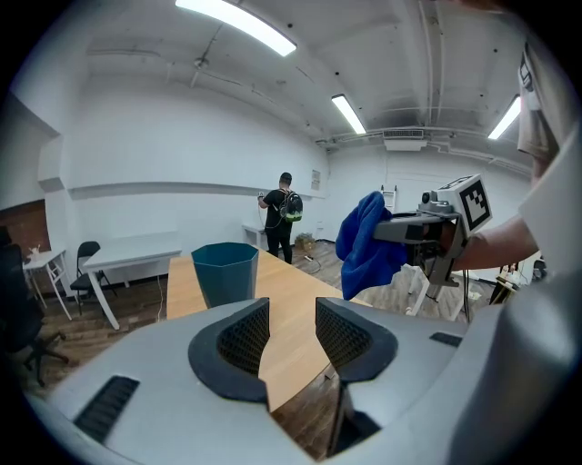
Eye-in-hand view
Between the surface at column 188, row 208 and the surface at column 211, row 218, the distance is 0.4 m.
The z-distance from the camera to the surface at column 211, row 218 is 2.2 m.
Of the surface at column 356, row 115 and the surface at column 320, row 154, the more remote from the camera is the surface at column 320, row 154.
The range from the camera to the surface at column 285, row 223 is 2.2 m.
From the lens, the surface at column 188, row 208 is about 1.9 m away.
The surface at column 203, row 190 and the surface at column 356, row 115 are 2.9 m apart.
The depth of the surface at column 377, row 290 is 2.0 m.
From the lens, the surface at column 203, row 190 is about 2.0 m away.
